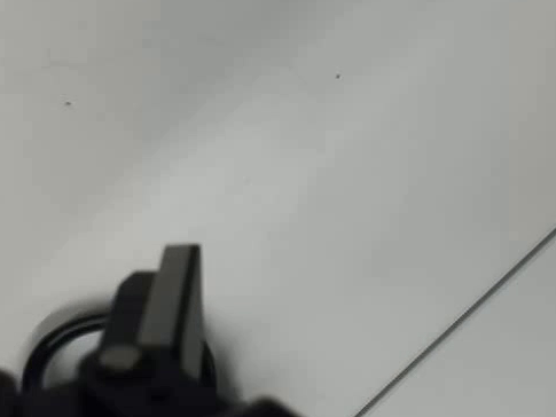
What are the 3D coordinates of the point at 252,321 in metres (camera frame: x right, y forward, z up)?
(-0.011, 0.358, -0.048)

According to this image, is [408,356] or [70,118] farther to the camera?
[408,356]

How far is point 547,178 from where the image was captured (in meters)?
0.356

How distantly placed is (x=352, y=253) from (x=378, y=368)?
0.177 ft

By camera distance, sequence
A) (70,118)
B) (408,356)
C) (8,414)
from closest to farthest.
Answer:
(8,414)
(70,118)
(408,356)

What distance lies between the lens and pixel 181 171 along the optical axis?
1.114 ft

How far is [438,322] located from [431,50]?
4.60 inches

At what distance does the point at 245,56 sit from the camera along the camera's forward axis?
33.2cm

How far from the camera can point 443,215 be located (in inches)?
14.00

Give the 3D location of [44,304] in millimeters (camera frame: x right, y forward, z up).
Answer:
(-96, 346, -39)

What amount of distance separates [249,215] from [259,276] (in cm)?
2.7

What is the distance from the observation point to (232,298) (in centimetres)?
35.4

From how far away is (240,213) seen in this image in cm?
34.6

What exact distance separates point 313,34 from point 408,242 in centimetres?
9.6

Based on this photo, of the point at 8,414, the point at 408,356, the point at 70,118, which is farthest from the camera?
the point at 408,356

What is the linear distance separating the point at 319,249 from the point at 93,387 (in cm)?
24.5

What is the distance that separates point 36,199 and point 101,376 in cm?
23.6

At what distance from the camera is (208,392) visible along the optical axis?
0.363 feet

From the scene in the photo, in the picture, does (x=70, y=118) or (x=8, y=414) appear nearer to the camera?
(x=8, y=414)

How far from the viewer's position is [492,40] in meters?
0.340

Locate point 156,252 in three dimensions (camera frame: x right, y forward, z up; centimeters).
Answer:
(-5.0, 34.6, -1.8)

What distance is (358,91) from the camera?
339 millimetres
